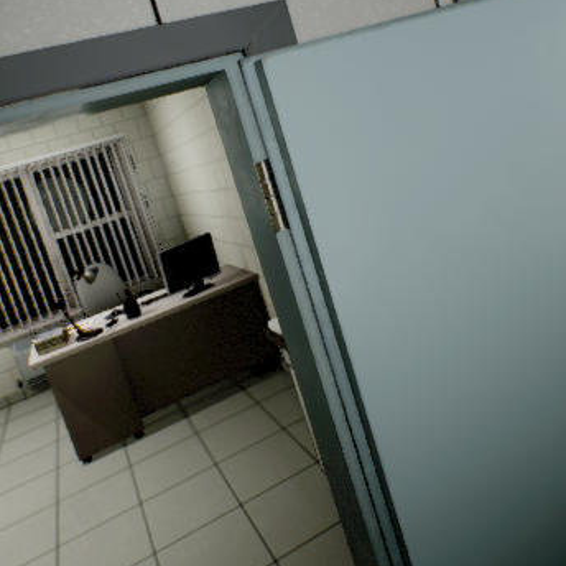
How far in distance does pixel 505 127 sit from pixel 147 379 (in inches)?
135

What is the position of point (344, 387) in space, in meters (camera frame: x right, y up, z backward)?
(0.16, -0.27, -1.45)

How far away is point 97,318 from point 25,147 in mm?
2342

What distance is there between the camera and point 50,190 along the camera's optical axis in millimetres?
5771

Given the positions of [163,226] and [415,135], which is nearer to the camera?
[415,135]

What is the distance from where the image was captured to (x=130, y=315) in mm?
4084

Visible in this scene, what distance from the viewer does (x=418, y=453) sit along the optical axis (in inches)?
58.4

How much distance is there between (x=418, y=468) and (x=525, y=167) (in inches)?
34.1

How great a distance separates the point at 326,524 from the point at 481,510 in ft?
4.46

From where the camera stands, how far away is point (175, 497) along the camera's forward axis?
3.35 metres

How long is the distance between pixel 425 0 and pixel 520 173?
563mm

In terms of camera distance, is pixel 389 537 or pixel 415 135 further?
pixel 389 537

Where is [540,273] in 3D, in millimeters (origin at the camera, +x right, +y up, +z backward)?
(724, 36, -1525)

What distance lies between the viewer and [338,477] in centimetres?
165

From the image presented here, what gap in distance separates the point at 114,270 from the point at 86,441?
1944mm

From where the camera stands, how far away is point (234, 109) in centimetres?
128

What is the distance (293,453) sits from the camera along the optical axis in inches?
135

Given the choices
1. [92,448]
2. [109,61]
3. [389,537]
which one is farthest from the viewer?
[92,448]

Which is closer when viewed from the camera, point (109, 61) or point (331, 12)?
point (109, 61)

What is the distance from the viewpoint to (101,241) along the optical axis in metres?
6.03

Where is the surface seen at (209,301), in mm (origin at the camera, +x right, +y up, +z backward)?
(-599, -129, -4295)

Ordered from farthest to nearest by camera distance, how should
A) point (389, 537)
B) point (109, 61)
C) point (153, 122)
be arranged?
point (153, 122) → point (389, 537) → point (109, 61)

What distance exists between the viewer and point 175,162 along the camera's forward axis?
217 inches
